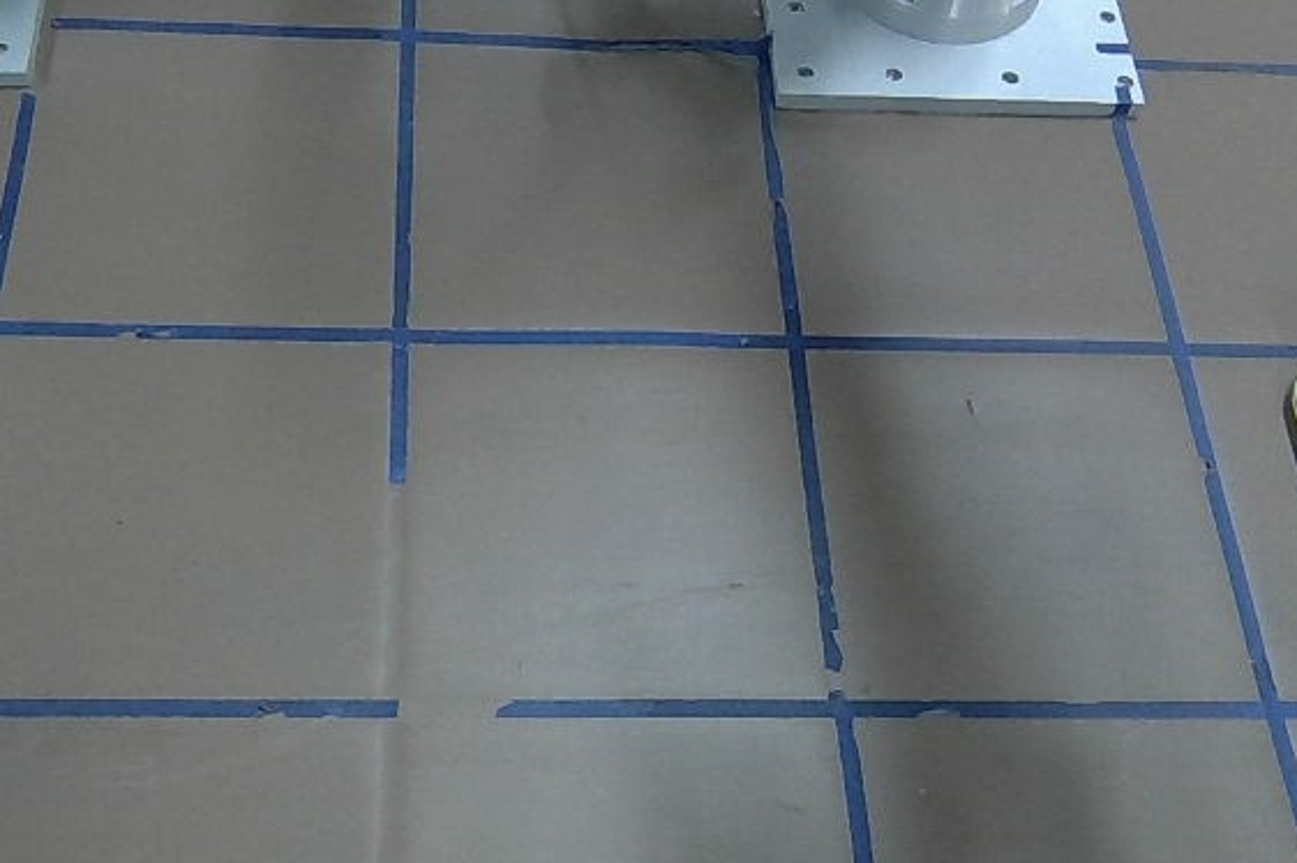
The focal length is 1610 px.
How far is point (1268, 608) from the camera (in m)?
0.905
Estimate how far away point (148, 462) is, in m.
0.917
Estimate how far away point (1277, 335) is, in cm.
99.5
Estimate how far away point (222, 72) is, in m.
1.062
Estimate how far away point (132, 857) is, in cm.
80.5
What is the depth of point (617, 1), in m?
1.106
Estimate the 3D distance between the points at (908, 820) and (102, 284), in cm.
56.2
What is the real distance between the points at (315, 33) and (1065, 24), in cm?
51.2
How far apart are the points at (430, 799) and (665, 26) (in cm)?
56.5
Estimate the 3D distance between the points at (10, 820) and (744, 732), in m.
0.381
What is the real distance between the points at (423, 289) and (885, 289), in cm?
28.7
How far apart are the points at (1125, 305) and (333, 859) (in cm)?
59.0
